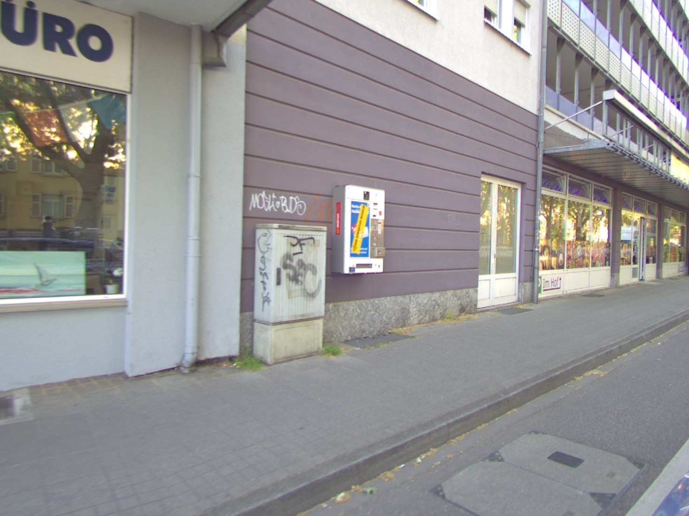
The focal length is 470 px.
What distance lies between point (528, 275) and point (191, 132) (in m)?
7.88

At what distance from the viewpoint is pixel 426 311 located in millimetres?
7272

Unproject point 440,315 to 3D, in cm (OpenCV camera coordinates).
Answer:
(153, 87, 756)

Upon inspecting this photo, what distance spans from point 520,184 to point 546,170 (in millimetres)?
2479

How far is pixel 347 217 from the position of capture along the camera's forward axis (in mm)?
5569

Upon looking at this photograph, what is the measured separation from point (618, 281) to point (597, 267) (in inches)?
69.2

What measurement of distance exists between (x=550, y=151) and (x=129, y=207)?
910cm

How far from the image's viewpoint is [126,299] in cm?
415

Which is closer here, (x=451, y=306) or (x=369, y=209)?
(x=369, y=209)

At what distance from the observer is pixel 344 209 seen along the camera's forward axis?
18.3 feet

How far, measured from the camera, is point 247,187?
4798mm

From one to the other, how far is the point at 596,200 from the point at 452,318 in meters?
8.13

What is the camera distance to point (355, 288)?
6031mm

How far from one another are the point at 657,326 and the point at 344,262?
598 cm

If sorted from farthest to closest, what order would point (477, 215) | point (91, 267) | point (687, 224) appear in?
point (687, 224) > point (477, 215) > point (91, 267)

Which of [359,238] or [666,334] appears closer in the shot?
[359,238]

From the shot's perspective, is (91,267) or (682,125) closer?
(91,267)

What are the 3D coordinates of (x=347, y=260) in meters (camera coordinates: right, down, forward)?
(0.03, 0.02, 5.58)

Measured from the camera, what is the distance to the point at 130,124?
4.14 m

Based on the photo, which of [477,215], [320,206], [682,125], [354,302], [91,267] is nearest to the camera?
[91,267]

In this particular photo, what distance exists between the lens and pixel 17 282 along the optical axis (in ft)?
12.4

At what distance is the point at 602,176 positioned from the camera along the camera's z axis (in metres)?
13.3

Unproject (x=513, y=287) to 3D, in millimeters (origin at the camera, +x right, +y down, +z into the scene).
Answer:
(3437, 584, 9710)
